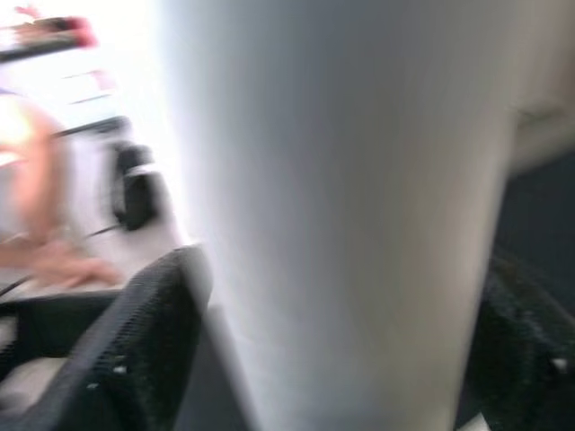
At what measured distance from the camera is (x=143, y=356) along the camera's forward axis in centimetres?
6.2

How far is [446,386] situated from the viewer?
0.07m

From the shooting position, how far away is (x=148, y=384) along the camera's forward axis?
0.209 feet

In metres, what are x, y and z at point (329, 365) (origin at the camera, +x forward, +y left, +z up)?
(0.061, -0.007, -0.025)

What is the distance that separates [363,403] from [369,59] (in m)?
0.06

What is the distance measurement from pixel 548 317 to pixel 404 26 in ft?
0.18

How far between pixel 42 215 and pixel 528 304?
1020 mm

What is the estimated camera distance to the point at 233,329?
0.222ft

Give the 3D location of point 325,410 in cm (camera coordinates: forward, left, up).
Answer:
(6.8, -0.7, -3.7)

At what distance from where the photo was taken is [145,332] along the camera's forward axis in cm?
6.4

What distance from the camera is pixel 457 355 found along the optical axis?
0.227 ft

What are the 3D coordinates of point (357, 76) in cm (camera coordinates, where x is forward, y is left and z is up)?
(4.5, -0.8, 1.8)

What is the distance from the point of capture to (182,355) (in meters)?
0.08

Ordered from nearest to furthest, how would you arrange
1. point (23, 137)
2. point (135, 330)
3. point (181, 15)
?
point (181, 15), point (135, 330), point (23, 137)

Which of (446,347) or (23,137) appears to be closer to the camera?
(446,347)

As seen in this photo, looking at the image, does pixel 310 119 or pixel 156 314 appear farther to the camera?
pixel 156 314

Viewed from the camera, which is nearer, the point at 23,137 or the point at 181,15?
the point at 181,15

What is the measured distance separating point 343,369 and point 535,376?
0.108ft

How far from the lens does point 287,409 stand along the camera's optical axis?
0.230 ft

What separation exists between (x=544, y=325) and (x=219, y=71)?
66 millimetres

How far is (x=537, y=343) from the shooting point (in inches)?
2.38

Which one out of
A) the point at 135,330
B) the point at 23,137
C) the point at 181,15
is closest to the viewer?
the point at 181,15
